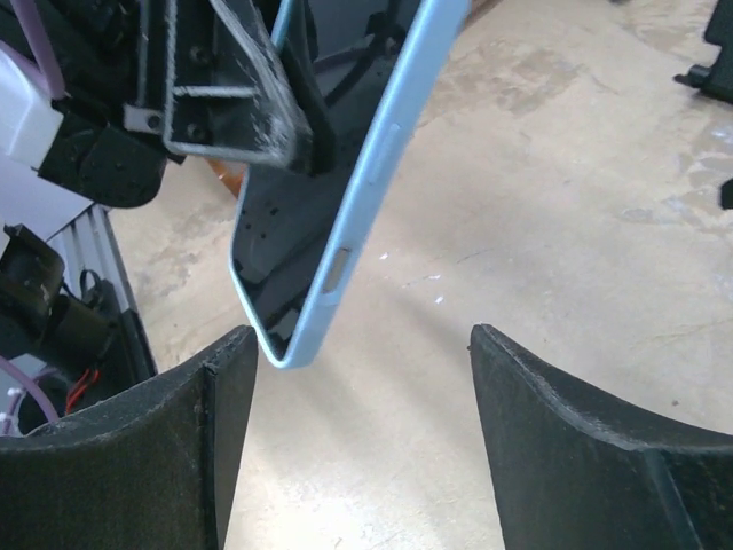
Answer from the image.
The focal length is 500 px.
How far from the camera would you say the spot at column 367, row 364 is?
(A) 74.3 cm
(B) 36.9 cm
B
How far from the camera would you say the spot at column 616, row 179 is?
(A) 37.0 cm
(B) 17.7 cm
(C) 161.2 cm
(D) 77.2 cm
A
How far from the camera would you say the spot at column 304, row 101 is?
(A) 50.9 cm
(B) 17.4 cm
(C) 29.8 cm
B
How far from the camera would you say the spot at column 424, row 432 is?
(A) 32.0 cm
(B) 68.6 cm
A
How far from the camera would you say the spot at column 160, row 296 is?
(A) 174.7 cm
(B) 52.7 cm
(C) 78.5 cm
(D) 117.1 cm
B
